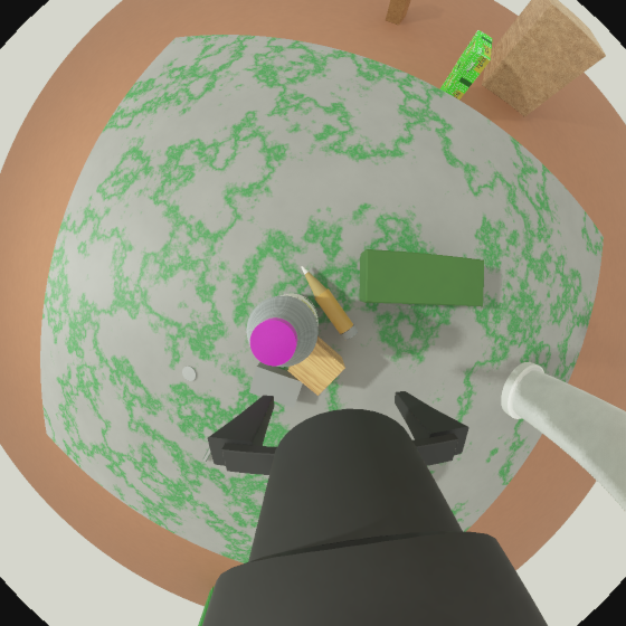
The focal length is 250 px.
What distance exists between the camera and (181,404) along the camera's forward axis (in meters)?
0.306

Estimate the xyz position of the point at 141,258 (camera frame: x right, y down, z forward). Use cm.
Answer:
(-23.4, -7.4, 28.7)

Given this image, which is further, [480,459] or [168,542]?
[168,542]

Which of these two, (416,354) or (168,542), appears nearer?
(416,354)

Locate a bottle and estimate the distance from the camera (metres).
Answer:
[278, 334], 0.158 metres

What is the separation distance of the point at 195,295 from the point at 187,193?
5.30 inches

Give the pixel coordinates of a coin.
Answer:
[189,373]

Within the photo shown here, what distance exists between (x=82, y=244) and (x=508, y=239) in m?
0.654

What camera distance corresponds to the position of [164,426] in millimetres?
311

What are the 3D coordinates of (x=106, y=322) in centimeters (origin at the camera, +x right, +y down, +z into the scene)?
(-31.2, 1.4, 29.7)

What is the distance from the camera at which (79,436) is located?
0.325 metres

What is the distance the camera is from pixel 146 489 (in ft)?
1.081

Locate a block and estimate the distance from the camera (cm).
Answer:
(319,367), 25.3 cm

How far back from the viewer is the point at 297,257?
0.284 metres

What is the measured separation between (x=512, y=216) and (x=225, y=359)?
0.444 meters

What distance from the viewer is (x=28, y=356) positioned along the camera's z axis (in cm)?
122.0

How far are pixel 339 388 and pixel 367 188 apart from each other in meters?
0.243

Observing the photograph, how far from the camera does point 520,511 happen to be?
1279 millimetres

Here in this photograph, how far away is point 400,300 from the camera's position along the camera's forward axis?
24.7cm

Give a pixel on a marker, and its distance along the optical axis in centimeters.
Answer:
(331, 307), 27.0 centimeters

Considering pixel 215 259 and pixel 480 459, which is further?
pixel 480 459
